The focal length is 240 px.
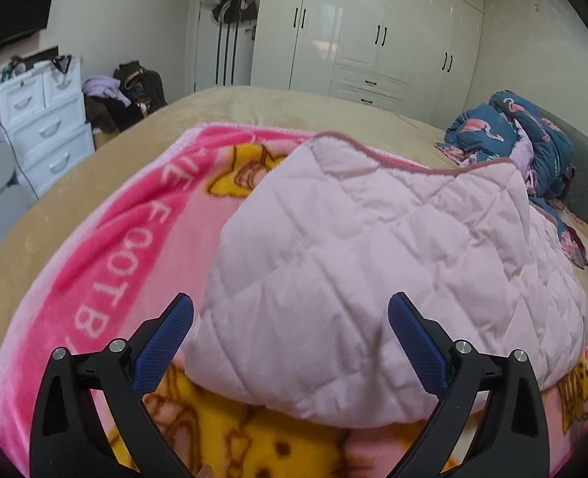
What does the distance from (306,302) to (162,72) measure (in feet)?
9.53

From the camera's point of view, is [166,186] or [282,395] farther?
[166,186]

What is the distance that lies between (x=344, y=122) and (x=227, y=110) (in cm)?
44.9

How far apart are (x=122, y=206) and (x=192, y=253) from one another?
0.437 ft

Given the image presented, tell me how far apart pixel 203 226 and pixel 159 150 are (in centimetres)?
30.3

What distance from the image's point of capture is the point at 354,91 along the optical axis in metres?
2.03

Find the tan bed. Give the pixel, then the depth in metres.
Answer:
[107,176], 0.349 metres

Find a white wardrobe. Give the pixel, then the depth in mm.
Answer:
(367,40), 1635 mm

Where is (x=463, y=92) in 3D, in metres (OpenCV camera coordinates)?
(1.935, -1.630, 1.818)

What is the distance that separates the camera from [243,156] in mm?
395

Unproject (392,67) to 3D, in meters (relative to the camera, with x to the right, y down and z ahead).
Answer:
(1.001, -1.699, 1.805)

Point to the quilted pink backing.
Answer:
[367, 263]

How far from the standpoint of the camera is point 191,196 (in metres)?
0.32

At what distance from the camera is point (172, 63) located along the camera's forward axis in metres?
1.95

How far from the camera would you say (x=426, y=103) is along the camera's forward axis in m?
2.01

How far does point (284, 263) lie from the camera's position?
151 mm

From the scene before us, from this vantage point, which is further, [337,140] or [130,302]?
[337,140]

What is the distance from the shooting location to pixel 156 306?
194mm

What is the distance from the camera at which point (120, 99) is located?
38.21 inches
